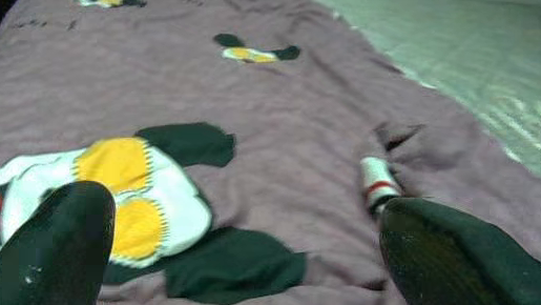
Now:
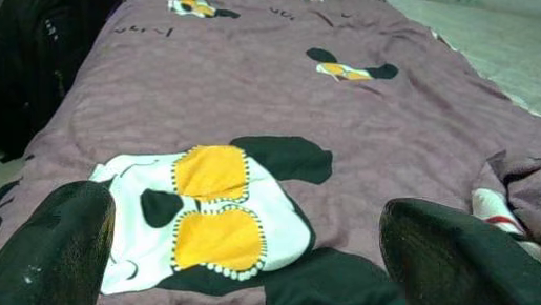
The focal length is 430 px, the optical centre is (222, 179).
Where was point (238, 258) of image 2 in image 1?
[140, 246]
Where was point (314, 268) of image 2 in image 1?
[214, 248]
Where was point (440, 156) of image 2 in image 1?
[336, 130]
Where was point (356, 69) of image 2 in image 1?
[262, 52]
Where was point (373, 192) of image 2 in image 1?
[273, 170]
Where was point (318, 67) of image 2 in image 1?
[225, 53]
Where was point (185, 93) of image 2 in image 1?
[89, 87]
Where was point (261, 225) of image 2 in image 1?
[162, 212]
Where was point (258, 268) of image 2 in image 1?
[159, 254]
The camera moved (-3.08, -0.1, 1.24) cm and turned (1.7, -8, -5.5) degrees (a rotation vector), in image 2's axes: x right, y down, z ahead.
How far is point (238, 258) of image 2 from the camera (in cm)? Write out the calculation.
Match in image 1: (140, 246)
Lens distortion: small
With the camera's turn undone = (140, 246) rotated by (-1.7, 8, 5.5) degrees = (194, 253)
Disparity in x = 194 - 238 = -44 px
Pixels from centre = 194 - 222 = -28 px
Depth = (focal length · move right - pixels from centre · move ahead) / disparity = (430 · (-3.08) - (-28) · 1.24) / (-44) = (-1324.4 - (-34.72)) / (-44) = -1289.68 / (-44) = 29.3 cm
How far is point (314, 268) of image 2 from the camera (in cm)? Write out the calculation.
Match in image 1: (214, 248)
Lens distortion: small
With the camera's turn undone = (214, 248) rotated by (-1.7, 8, 5.5) degrees = (267, 263)
Disparity in x = 267 - 314 = -47 px
Pixels from centre = 267 - 222 = 45 px
Depth = (focal length · move right - pixels from centre · move ahead) / disparity = (430 · (-3.08) - 45 · 1.24) / (-47) = (-1324.4 - 55.8) / (-47) = -1380.2 / (-47) = 29.4 cm
